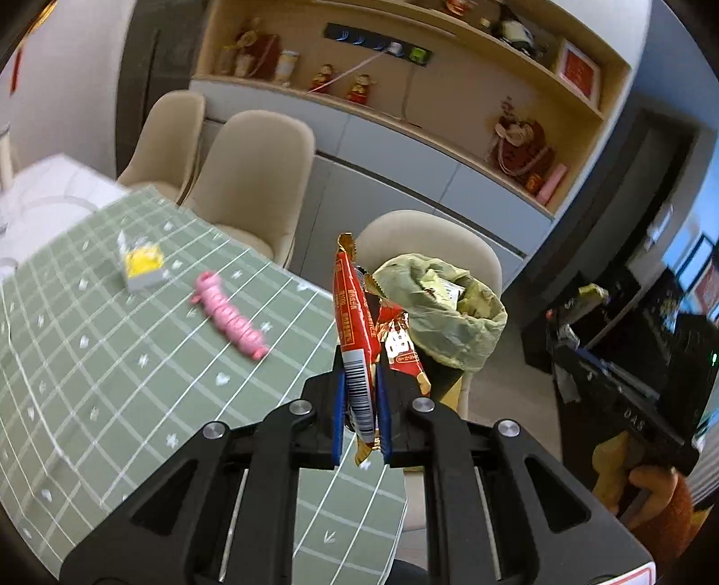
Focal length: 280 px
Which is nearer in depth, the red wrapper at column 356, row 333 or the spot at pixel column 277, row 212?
The red wrapper at column 356, row 333

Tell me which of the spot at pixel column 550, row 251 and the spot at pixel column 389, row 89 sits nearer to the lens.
The spot at pixel column 389, row 89

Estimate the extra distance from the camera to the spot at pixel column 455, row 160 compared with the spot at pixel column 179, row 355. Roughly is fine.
550 mm

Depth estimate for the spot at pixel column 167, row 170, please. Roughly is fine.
940 mm

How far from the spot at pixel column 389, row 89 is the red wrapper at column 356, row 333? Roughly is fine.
1232 mm

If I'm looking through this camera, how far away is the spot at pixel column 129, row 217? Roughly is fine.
391 mm

